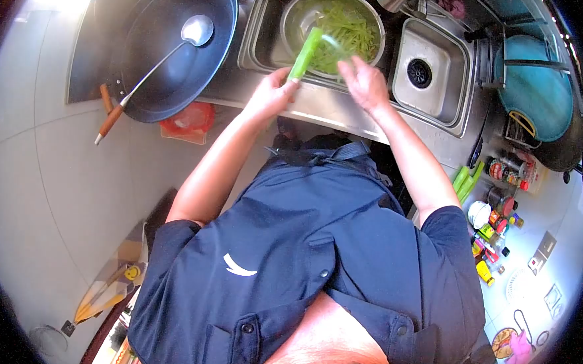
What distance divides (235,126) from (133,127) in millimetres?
529

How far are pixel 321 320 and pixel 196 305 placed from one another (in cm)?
11.9

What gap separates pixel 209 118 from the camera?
0.64 metres

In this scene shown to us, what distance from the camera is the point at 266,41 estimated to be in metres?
0.62

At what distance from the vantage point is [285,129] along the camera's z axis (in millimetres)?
1247

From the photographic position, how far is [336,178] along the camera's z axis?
29.2 centimetres

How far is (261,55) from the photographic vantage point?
0.68 meters

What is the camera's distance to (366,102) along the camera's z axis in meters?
0.35

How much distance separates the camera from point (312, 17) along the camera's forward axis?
54.9 centimetres

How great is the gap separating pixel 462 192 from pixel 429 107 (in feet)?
1.08

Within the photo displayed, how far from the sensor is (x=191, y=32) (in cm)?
37.5

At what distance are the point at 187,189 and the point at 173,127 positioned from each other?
1.647ft

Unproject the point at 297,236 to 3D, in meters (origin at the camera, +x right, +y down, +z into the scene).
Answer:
(0.007, 0.063, 0.231)

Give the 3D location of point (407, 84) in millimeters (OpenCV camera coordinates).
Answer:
(414, -336, 573)

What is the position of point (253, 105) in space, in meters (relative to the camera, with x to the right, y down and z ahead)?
(-0.066, -0.132, 0.331)

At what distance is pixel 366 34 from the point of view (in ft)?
1.76
